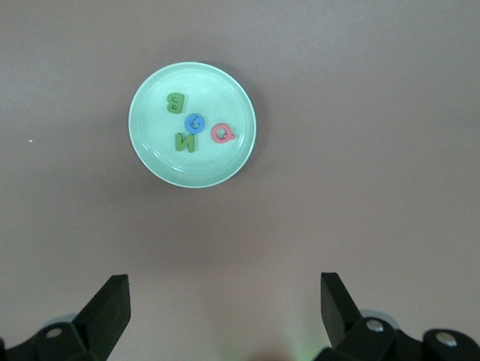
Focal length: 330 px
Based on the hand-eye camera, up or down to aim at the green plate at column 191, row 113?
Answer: up
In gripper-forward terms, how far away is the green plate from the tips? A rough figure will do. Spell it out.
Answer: thirty-seven centimetres
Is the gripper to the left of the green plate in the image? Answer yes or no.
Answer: no
